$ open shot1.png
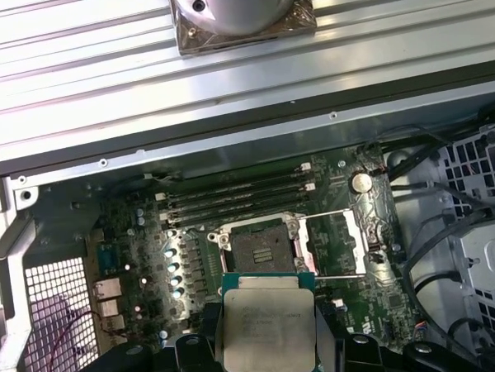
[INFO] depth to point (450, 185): 33.5 centimeters
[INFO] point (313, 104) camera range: 19.2 centimeters
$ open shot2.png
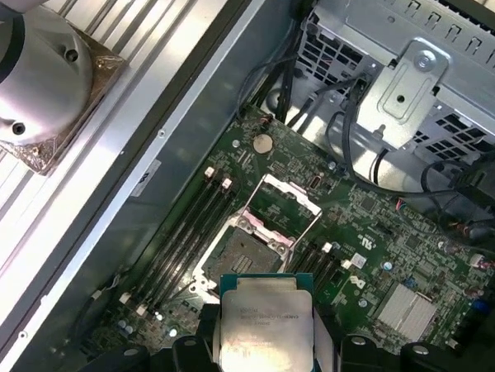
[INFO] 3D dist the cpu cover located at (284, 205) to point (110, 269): 17.3 centimeters
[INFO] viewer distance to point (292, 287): 15.9 centimeters
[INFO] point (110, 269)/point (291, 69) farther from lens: point (291, 69)
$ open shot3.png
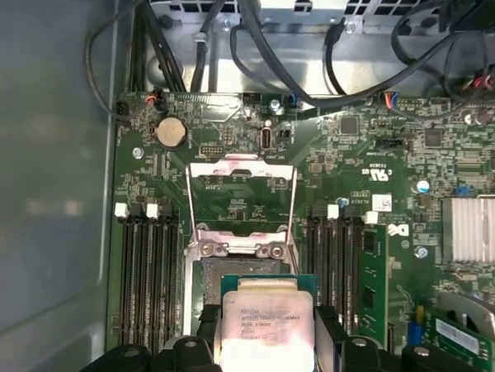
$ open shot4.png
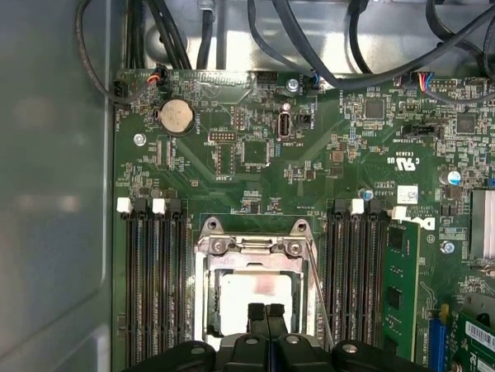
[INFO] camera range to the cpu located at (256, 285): 19.7 centimeters
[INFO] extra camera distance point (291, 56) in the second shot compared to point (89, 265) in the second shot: 9.5 centimeters
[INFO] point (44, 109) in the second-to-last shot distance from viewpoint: 15.4 centimeters
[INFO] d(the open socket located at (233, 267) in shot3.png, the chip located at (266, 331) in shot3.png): 6.6 centimeters
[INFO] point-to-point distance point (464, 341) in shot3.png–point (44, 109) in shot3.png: 23.6 centimeters
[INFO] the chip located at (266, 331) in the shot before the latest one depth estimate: 15.3 centimeters
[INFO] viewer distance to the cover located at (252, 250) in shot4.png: 19.9 centimeters
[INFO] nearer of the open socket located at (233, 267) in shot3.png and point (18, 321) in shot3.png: point (18, 321) in shot3.png
